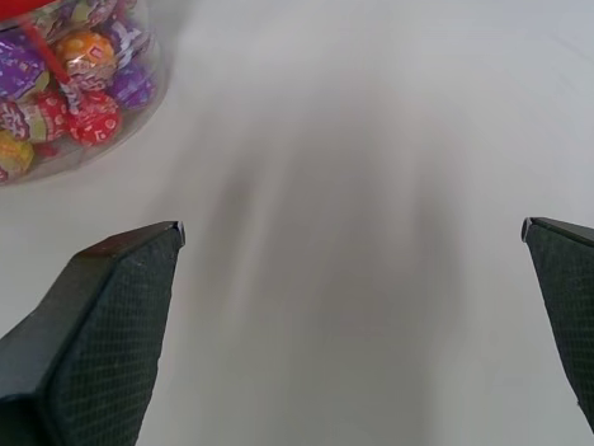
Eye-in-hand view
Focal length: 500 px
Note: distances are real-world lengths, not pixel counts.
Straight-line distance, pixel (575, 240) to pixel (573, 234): 0.2cm.
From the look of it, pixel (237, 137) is 23.4cm from the camera.
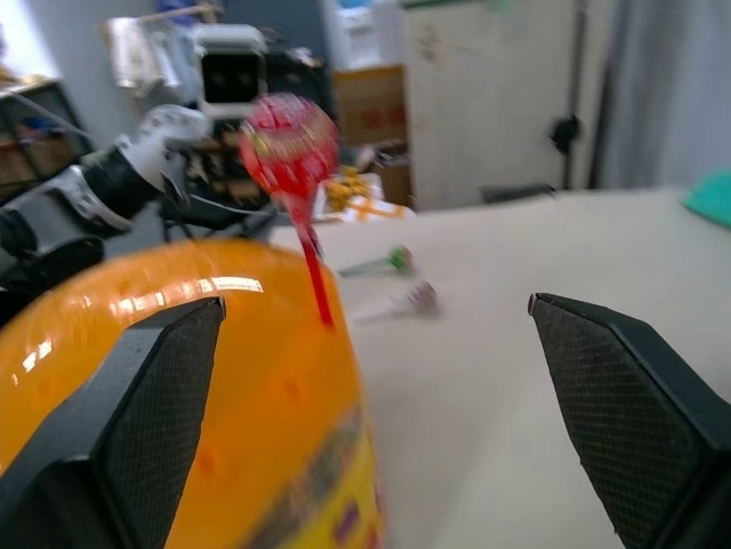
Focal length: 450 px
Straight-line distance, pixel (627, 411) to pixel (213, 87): 28.6cm.
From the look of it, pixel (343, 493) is 15.4cm from the camera.
